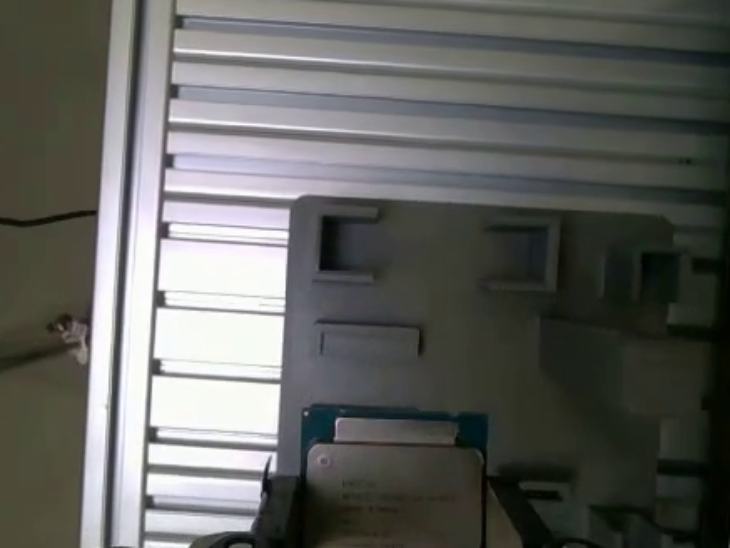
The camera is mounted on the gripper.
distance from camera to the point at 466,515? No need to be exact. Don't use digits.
Sixteen centimetres.
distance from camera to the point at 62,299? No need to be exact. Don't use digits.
One hundred nineteen centimetres.
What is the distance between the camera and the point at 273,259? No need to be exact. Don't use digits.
Thirty-eight centimetres.
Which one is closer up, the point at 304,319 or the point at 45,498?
The point at 304,319.
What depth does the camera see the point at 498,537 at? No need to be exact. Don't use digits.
Fourteen centimetres.
